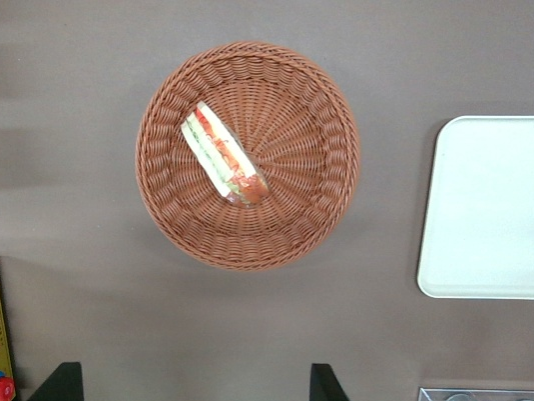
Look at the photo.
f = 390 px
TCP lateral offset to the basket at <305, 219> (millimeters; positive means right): +125
